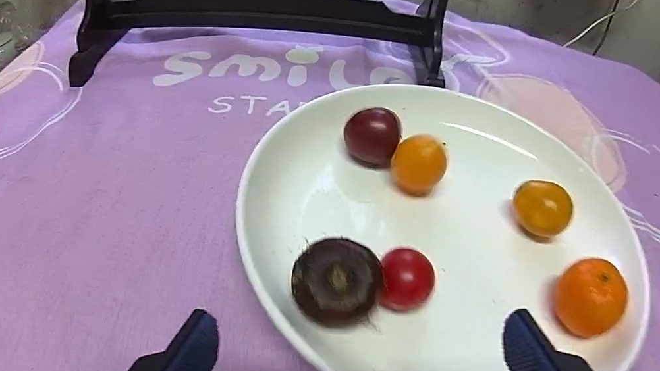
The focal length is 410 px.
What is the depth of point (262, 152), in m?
0.230
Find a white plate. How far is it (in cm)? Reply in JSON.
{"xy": [433, 368], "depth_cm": 18.5}
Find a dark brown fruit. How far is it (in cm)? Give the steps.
Location: (338, 279)
Opposite edges: (321, 323), (349, 239)
Size in pixels = sqrt((349 - 321)^2 + (323 - 239)^2) = 89 px
Physical size ≈ 4.3 cm
Distance from the camera = focal length * physical size / size in pixels = 410 * 4.3 / 89 = 19.8 cm
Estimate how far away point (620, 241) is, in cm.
23.8
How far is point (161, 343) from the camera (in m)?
0.175
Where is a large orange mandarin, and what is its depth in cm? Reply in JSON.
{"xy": [590, 296], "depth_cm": 18.7}
